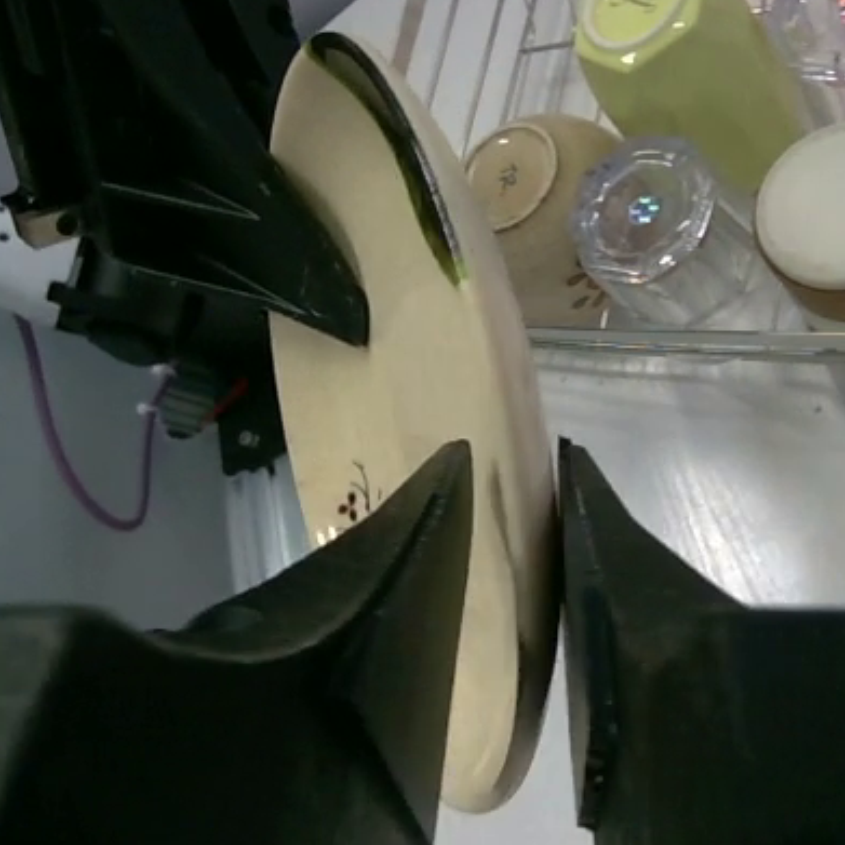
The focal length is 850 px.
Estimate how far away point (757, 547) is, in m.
0.39
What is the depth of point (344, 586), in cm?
8.3
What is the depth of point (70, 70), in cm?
20.0
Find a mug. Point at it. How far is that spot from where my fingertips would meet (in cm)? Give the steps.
Where the fingertips would meet: pixel (512, 462), depth ≈ 14.9 cm
Mug: pixel (688, 59), depth ≈ 34.1 cm
Ahead = object depth - fingertip depth = 34.1 - 14.9 = 19.2 cm
Right of the fingertips ≈ 6.4 cm
Down from the fingertips ≈ -13.8 cm
Total distance = √(ahead² + right² + down²) = √(19.2² + 6.4² + (-13.8)²) = 24.5 cm
